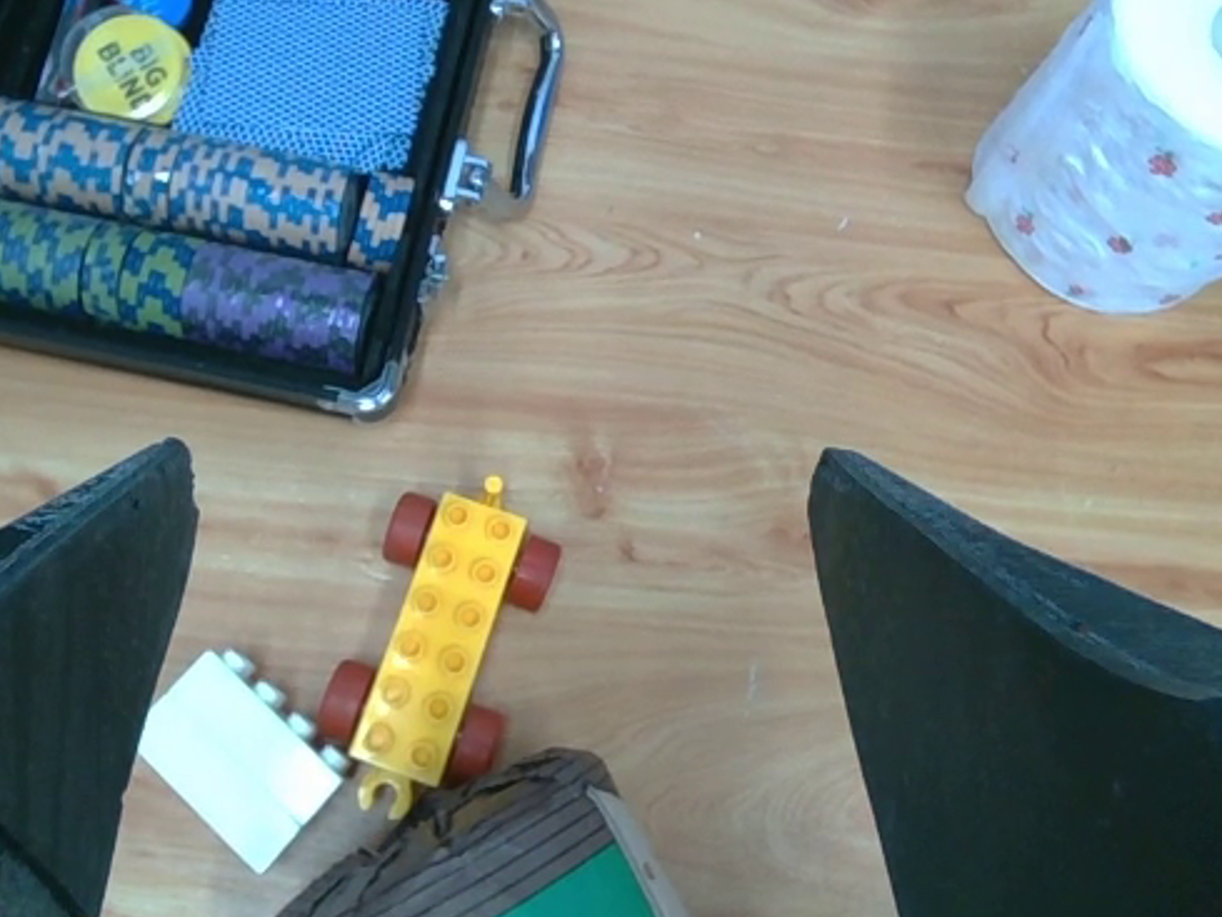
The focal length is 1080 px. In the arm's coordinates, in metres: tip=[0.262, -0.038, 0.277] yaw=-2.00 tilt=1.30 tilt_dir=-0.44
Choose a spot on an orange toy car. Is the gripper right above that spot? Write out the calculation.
Orange toy car: pixel (446, 635)
Going straight down, the gripper lands at: (486, 680)
Gap right in the image ≈ -0.014 m
Gap up in the image ≈ 0.012 m
Image right, in the arm's axes = (cos(yaw), sin(yaw)) = (cos(-2.00), sin(-2.00)) = (-0.416, -0.909)
Image up, in the arm's axes = (-sin(yaw), cos(yaw)) = (0.909, -0.416)
Move = gap right × image right + gap up × image up = -0.014 × (-0.416, -0.909) + 0.012 × (0.909, -0.416) = (0.017, 0.008) m
Target = tip + move = (0.262, -0.038) + (0.017, 0.008) = (0.279, -0.030) m
Distance to move = √(0.017² + 0.008²) = 0.019 m
Lined up (within 0.02 m)? 0.019 < 0.02, so yes
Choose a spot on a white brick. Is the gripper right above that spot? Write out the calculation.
White brick: pixel (233, 760)
Going straight down, the gripper lands at: (486, 680)
Gap right in the image ≈ -0.082 m
Gap up in the image ≈ -0.029 m
Image right, in the arm's axes = (cos(yaw), sin(yaw)) = (cos(-2.00), sin(-2.00)) = (-0.416, -0.909)
Image up, in the arm's axes = (-sin(yaw), cos(yaw)) = (0.909, -0.416)
Move = gap right × image right + gap up × image up = -0.082 × (-0.416, -0.909) + (-0.029) × (0.909, -0.416) = (0.008, 0.087) m
Target = tip + move = (0.262, -0.038) + (0.008, 0.087) = (0.270, 0.049) m
Distance to move = √(0.008² + 0.087²) = 0.087 m
Lined up (within 0.02 m)? 0.087 ≥ 0.02, so no
